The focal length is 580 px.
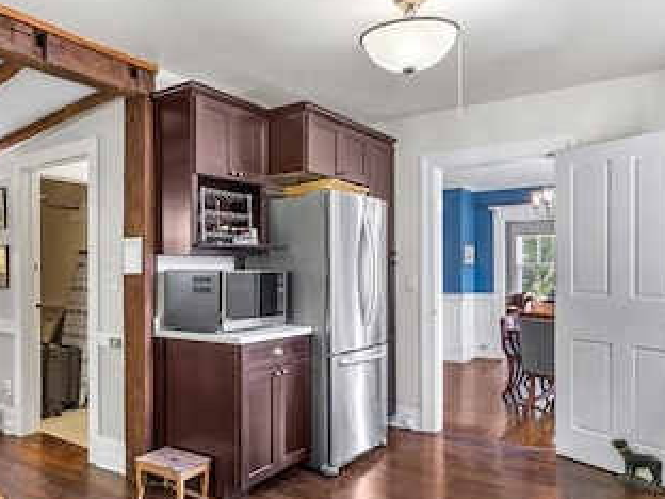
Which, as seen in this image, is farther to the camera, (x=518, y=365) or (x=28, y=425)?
(x=518, y=365)

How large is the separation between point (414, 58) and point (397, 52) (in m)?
0.08

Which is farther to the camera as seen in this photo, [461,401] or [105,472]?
[461,401]

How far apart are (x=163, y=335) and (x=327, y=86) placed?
1.96 m

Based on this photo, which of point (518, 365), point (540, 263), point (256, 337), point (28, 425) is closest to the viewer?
point (256, 337)

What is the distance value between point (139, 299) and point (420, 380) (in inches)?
92.9

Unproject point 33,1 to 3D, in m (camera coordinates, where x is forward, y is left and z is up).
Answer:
(2.53, 1.37, 1.13)

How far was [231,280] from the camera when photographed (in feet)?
11.1

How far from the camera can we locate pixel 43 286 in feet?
18.9

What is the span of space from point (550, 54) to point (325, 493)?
9.26 feet

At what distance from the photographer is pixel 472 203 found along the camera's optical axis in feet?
28.8

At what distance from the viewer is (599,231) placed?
3.91m

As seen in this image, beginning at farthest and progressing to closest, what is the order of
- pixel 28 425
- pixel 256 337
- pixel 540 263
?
pixel 540 263 → pixel 28 425 → pixel 256 337

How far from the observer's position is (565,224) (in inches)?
161

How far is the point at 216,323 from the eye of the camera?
3.30 m

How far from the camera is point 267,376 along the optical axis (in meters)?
3.35

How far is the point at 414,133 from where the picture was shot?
483cm

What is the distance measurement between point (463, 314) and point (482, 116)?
449 cm

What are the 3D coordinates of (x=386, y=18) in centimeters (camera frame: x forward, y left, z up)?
(294, -24, 112)

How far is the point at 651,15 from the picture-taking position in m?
3.14

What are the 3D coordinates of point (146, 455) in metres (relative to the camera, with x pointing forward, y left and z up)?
(3.24, 1.10, -1.20)

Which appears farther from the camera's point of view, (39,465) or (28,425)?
(28,425)

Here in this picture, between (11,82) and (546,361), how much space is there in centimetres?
455
